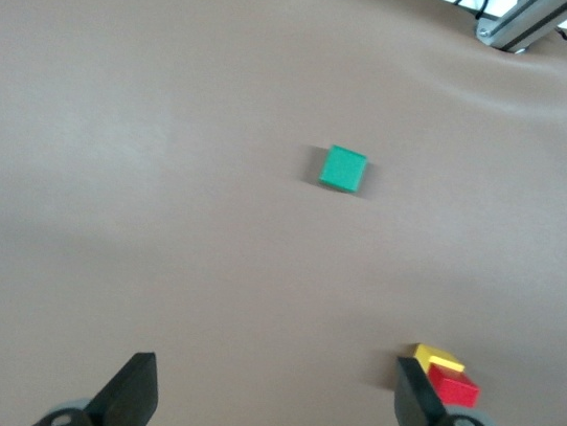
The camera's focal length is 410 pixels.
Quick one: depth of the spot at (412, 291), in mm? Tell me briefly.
The distance between the lens and the spot at (412, 291) is 579 mm.
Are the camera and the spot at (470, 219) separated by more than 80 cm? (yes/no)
No.
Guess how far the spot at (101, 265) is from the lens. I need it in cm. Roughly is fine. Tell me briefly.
The depth of the spot at (101, 265) is 58 cm.
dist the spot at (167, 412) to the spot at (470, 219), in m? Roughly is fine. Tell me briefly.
The spot at (470, 219) lies at a distance from the spot at (167, 412) of about 0.52 m.
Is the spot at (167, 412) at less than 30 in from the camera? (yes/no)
Yes.
